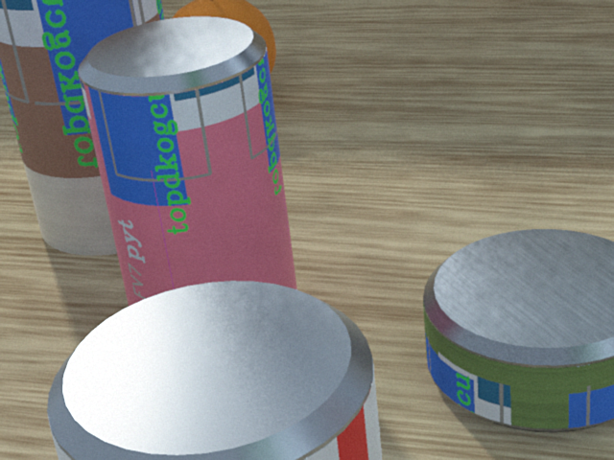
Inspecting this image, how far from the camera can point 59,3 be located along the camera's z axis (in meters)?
0.458

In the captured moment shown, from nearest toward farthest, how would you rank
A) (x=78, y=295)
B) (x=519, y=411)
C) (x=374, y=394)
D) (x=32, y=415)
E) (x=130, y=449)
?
(x=130, y=449) → (x=374, y=394) → (x=519, y=411) → (x=32, y=415) → (x=78, y=295)

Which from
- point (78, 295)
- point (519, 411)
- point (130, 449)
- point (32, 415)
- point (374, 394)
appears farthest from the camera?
point (78, 295)

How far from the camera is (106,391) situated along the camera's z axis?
0.220 metres

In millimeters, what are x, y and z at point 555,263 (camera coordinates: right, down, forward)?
(90, 12, 406)

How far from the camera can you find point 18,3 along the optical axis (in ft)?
1.510

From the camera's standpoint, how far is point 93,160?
19.40 inches

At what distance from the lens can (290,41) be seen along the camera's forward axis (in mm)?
739

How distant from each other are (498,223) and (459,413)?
134 millimetres

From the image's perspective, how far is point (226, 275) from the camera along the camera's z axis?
402 millimetres

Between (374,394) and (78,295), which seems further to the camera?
(78,295)

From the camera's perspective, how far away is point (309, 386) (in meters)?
0.215

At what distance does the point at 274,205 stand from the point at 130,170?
55mm

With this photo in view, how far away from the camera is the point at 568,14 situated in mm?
729

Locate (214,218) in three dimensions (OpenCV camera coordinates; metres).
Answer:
(-0.032, -0.004, 0.390)

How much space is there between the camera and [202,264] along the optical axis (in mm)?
397

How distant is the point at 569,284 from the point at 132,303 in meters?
0.160

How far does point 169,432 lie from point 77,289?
29.5cm

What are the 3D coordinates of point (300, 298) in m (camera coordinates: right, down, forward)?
(-0.001, 0.015, 0.242)

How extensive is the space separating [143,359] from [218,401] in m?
0.023

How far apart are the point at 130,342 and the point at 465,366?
0.560 ft
